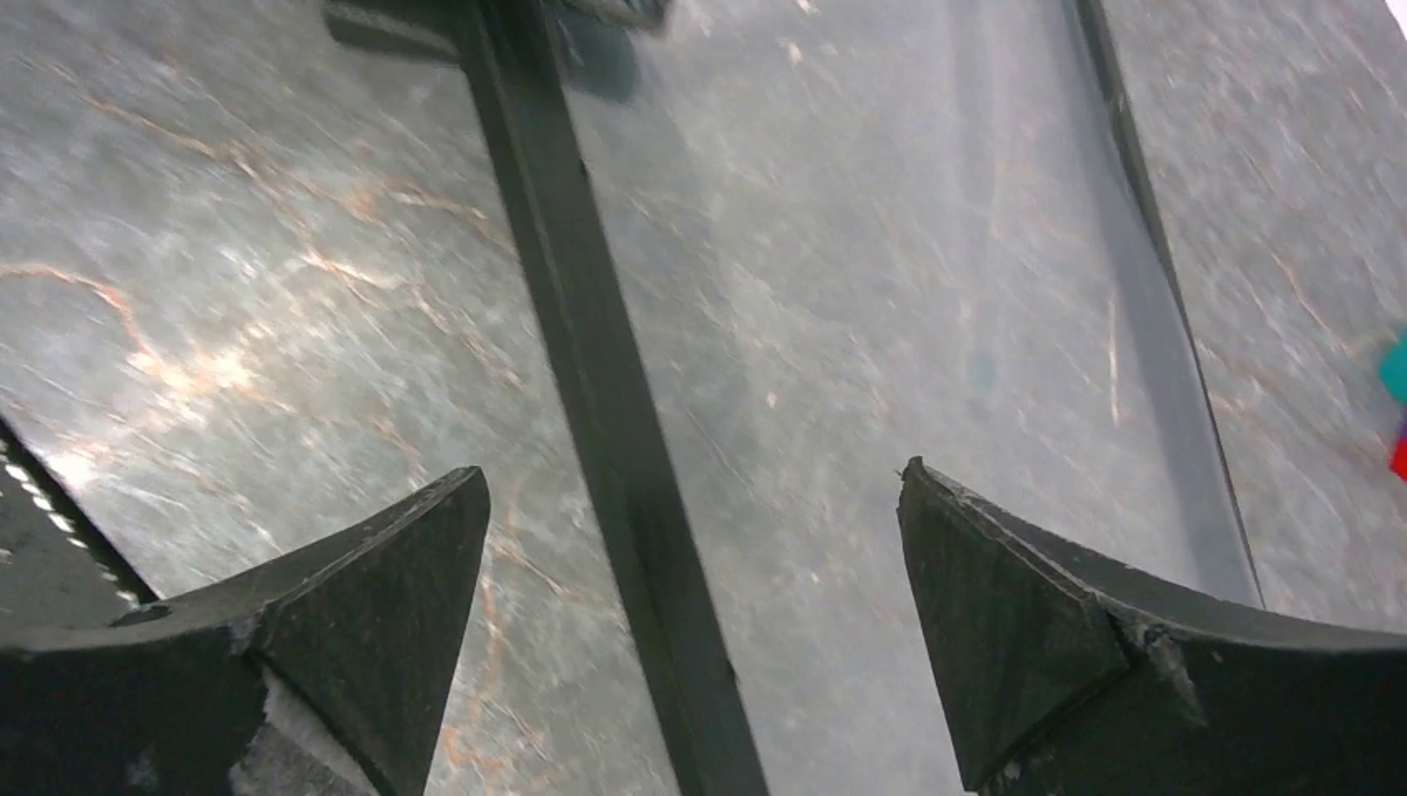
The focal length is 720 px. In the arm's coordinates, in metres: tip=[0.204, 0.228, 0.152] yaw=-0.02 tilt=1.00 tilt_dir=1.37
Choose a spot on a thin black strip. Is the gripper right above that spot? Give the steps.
Thin black strip: at (623, 431)
Spot straight below the gripper: (595, 473)
Error right in the image ≈ 0.012 m
Error up in the image ≈ 0.017 m
Image right, in the arm's axes = (cos(yaw), sin(yaw)) = (cos(-0.02), sin(-0.02)) = (1.000, -0.020)
Image up, in the arm's axes = (-sin(yaw), cos(yaw)) = (0.020, 1.000)
Move = error right * image right + error up * image up = 0.012 * (1.000, -0.020) + 0.017 * (0.020, 1.000) = (0.012, 0.017) m
New position = tip + move = (0.204, 0.228) + (0.012, 0.017) = (0.216, 0.245) m
Distance to move = sqrt(0.012^2 + 0.017^2) = 0.021 m
Lined up (within 0.02 m)? 0.021 >= 0.02, so no
